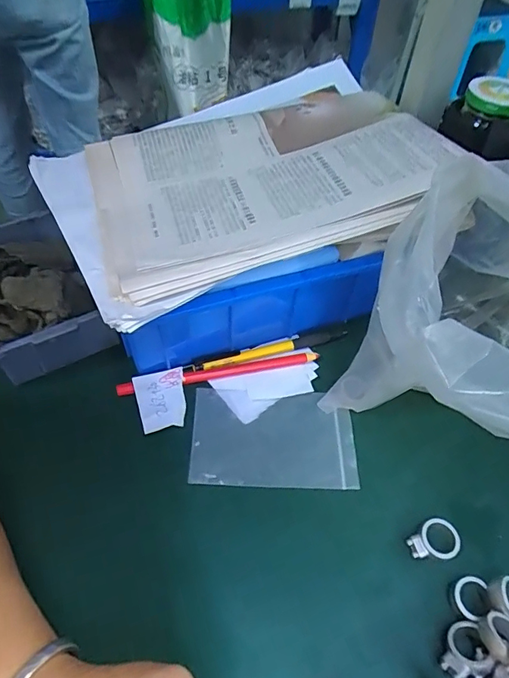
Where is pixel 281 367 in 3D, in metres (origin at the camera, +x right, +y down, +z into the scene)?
(0.024, 0.025, 0.394)

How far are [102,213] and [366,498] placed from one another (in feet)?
0.997

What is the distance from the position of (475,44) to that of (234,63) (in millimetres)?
813

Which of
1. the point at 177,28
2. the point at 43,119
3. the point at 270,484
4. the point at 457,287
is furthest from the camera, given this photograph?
the point at 43,119

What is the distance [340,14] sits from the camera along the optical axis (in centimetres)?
140.6

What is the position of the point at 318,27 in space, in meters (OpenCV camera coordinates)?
(0.210, -1.018, 1.484)

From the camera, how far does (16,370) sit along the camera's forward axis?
36.3 cm

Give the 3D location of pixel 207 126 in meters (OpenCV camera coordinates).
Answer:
(-0.043, -0.196, 0.419)

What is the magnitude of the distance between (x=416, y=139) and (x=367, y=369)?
184mm

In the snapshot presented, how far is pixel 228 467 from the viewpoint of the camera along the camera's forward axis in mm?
337

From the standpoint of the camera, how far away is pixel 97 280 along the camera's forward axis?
0.329 m

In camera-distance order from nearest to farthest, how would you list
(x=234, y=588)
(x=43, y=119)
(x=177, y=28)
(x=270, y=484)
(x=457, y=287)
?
(x=234, y=588)
(x=270, y=484)
(x=457, y=287)
(x=177, y=28)
(x=43, y=119)

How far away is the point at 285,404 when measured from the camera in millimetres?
373

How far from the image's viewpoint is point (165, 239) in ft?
1.101

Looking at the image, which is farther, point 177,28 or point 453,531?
point 177,28

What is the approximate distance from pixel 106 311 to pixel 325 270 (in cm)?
16.5

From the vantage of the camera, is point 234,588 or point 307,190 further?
point 307,190

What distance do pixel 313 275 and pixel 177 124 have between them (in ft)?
0.692

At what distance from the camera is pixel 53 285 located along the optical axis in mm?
358

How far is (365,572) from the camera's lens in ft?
0.995

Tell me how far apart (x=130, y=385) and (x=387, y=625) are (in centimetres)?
24.9

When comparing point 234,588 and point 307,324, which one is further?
point 307,324

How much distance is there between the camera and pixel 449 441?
358mm
